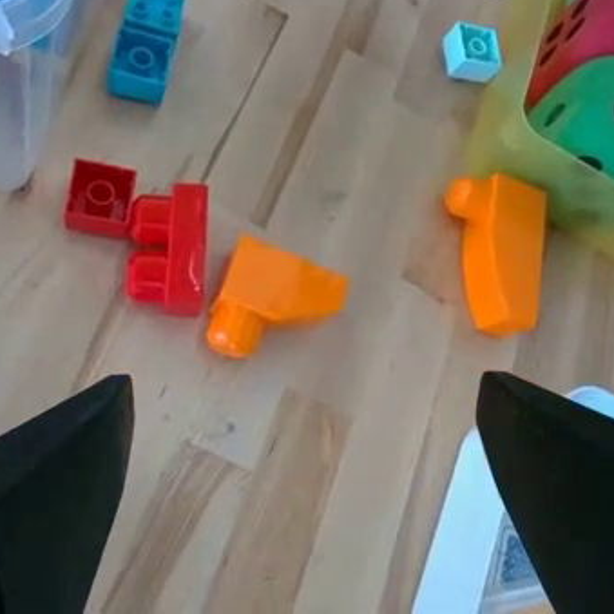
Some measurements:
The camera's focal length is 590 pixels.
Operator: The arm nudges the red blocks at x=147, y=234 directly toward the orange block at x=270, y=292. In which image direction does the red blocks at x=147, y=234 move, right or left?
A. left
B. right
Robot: B
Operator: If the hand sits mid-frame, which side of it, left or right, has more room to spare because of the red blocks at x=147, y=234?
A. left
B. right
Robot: B
